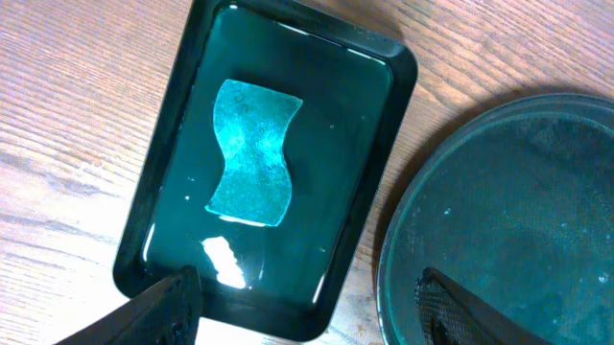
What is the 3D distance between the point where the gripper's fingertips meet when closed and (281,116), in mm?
185

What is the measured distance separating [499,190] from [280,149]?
228 millimetres

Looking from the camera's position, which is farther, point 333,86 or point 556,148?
point 556,148

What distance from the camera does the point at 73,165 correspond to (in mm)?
273

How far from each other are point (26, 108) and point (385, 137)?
1.025 feet

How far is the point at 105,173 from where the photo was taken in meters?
0.277

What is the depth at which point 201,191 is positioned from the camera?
0.285m

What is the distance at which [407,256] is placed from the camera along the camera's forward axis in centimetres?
31.3

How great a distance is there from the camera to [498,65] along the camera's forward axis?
308 mm

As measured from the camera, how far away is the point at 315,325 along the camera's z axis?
285 millimetres

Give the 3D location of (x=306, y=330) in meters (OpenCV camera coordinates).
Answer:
(-0.002, 0.144, 0.284)

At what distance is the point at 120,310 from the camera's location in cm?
6.5

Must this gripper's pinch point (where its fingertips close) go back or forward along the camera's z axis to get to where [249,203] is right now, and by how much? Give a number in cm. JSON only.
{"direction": "forward", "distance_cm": 17.2}

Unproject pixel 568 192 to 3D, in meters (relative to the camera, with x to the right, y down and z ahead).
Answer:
(0.274, 0.020, 0.326)

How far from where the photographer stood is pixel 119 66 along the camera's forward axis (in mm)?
270

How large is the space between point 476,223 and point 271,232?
0.682 feet

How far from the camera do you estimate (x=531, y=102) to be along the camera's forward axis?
0.305 m

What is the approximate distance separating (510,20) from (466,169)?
0.502 ft

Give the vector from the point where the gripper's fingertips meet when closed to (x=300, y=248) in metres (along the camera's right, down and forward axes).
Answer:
(-0.007, 0.039, 0.206)

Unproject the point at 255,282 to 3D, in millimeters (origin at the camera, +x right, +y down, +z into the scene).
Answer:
(-51, 105, 300)

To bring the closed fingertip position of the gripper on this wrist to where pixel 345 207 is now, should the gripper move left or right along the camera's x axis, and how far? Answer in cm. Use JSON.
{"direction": "right", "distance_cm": 3.6}

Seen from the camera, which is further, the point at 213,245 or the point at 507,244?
the point at 507,244

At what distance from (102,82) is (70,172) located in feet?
0.275

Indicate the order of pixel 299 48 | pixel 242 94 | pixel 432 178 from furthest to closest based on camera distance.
pixel 432 178 > pixel 299 48 > pixel 242 94

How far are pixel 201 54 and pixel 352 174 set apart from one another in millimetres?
174

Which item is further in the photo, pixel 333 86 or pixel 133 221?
pixel 333 86

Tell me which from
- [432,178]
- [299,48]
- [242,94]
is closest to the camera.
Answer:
[242,94]
